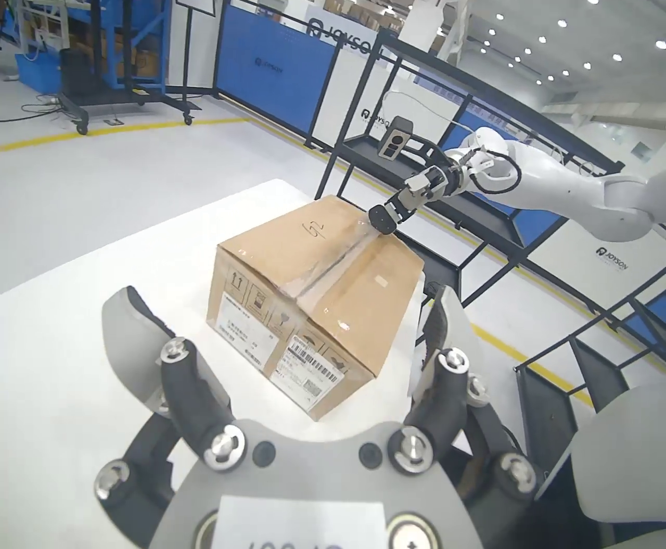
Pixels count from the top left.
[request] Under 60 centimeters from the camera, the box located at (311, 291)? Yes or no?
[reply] Yes.
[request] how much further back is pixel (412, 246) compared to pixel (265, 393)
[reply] It's 97 centimeters deeper.
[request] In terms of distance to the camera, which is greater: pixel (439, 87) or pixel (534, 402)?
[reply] It would be pixel (439, 87).
